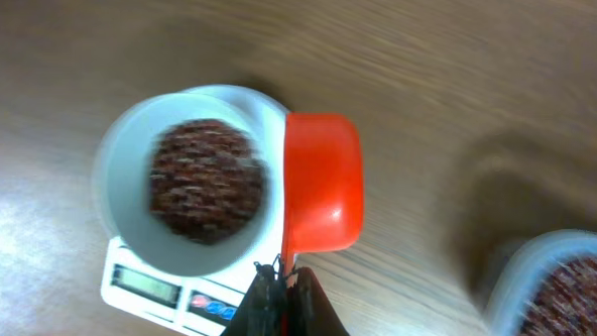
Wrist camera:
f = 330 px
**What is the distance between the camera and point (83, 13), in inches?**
approx. 12in

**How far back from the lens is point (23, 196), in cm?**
approx. 31cm

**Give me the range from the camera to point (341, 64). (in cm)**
approx. 28cm

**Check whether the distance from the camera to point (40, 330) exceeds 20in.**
no

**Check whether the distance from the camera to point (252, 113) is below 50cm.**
yes

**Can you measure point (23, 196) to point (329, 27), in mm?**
approx. 334mm

